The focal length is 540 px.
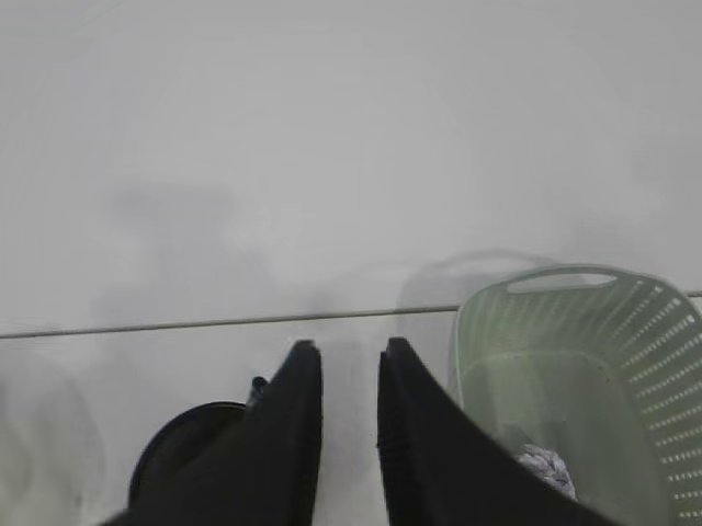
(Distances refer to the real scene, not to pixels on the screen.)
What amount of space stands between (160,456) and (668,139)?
1.568 feet

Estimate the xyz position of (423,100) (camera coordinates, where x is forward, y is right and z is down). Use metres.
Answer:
(0.511, 0.067, -0.135)

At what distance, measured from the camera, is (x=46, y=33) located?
0.555 meters

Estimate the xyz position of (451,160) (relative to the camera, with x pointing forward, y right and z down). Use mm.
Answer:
(477, 87, -73)

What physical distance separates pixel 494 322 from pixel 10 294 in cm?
36.5

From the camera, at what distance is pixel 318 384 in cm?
10.1

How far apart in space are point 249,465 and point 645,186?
1.563 ft

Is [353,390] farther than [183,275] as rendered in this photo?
No

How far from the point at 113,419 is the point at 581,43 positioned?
537 millimetres

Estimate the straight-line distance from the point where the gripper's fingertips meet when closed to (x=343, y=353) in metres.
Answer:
0.280

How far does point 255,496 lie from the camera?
64mm

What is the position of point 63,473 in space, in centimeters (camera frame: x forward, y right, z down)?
(36.0, -19.2, 15.4)

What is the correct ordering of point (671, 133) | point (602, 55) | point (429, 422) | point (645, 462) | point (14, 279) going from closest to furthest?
point (429, 422)
point (645, 462)
point (14, 279)
point (671, 133)
point (602, 55)

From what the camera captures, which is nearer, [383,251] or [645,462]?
[645,462]

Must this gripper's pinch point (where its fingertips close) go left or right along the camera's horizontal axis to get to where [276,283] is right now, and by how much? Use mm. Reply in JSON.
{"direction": "left", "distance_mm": 59}

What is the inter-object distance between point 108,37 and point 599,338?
20.93 inches

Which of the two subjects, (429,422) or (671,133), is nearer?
(429,422)

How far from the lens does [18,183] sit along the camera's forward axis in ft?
1.537

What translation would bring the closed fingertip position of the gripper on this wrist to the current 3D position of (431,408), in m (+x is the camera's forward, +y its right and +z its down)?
(-0.034, 0.014, 0.001)

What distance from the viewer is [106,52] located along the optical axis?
21.36 inches

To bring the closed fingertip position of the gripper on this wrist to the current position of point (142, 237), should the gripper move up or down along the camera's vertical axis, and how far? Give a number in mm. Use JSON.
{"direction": "up", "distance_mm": 30}

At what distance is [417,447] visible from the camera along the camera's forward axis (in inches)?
3.01

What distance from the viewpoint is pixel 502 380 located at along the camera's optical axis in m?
0.381

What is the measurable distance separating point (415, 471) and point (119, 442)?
1.167 feet

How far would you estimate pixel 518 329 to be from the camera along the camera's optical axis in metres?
0.372

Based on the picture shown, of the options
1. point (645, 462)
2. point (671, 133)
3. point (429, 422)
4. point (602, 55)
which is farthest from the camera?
point (602, 55)

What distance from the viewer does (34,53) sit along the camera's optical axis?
21.34 inches
